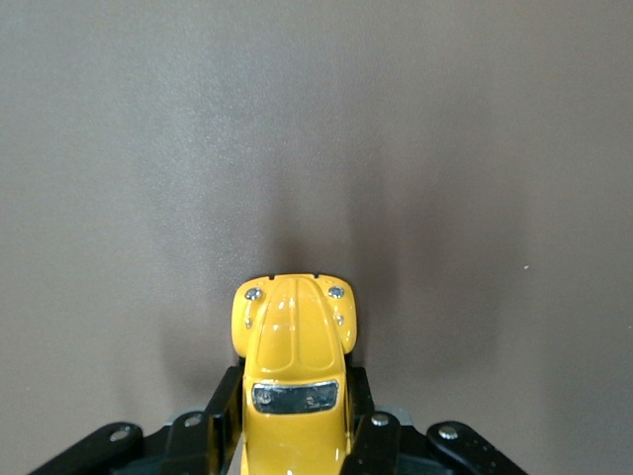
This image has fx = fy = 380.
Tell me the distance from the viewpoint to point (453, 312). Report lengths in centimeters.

16.1

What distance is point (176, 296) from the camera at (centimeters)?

15.4

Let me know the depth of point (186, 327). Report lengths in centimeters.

15.6

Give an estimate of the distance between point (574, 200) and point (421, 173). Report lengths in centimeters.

6.6

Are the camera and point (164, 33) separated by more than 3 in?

yes

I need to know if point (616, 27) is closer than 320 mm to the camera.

yes

